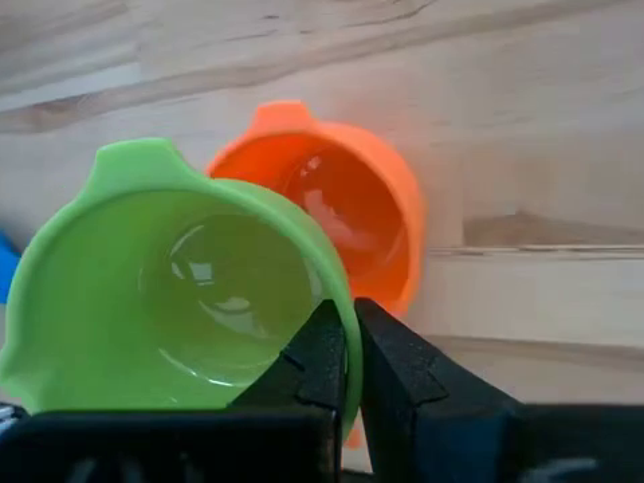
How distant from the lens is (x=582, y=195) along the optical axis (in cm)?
16.6

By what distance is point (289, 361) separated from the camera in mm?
72

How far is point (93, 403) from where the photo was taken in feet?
0.361

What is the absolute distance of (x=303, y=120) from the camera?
138mm

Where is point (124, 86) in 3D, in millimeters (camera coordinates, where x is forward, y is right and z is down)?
(216, -100, -78)

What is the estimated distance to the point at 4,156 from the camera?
0.856 ft

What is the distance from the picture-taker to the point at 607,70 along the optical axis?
5.92 inches

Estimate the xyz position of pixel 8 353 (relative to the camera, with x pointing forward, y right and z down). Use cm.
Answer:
(9.9, -7.4, 2.6)

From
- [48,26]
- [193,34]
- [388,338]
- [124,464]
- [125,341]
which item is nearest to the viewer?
[124,464]

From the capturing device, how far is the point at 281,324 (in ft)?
0.448

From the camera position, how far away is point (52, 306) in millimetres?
106

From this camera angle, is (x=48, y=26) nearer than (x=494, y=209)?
No

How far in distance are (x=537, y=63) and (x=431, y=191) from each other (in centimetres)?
5.9

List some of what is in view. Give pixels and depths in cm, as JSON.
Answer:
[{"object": "green cup", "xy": [172, 297], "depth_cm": 13.4}]

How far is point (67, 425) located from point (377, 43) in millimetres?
170

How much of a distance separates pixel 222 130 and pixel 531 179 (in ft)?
0.448

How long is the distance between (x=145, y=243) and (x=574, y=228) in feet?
0.512
